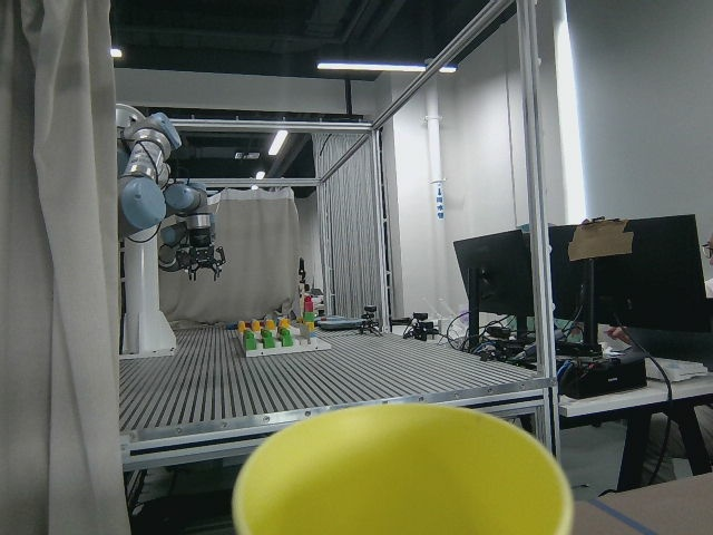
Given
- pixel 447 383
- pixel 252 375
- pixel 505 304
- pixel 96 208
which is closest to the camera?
pixel 96 208

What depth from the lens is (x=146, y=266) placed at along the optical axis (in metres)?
1.958

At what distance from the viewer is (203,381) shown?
51.96 inches

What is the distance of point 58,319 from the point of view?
83.4 centimetres

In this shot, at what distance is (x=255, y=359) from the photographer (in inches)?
65.45

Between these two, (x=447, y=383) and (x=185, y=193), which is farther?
(x=185, y=193)

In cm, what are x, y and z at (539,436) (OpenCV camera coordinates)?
(39.4, 35.8, 111.8)

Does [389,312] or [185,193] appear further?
[389,312]

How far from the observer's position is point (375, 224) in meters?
2.342

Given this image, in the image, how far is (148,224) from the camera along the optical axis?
1244mm

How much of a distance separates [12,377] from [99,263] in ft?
0.737

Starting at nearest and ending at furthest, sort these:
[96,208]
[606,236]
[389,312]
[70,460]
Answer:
1. [70,460]
2. [96,208]
3. [606,236]
4. [389,312]

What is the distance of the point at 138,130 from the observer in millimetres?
1488

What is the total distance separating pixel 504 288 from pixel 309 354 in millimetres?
757

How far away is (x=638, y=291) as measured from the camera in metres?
1.483

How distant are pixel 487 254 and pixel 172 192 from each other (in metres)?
1.156

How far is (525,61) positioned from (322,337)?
1.375m

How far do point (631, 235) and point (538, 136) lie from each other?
20.93 inches

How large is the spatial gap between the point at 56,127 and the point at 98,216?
6.18 inches

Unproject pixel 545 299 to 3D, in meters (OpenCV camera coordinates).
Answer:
(0.414, 0.063, 1.140)

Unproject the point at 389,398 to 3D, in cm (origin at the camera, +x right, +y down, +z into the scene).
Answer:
(6.4, 25.3, 102.3)

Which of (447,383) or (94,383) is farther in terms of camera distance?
(447,383)

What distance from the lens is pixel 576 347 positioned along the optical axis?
4.428 ft
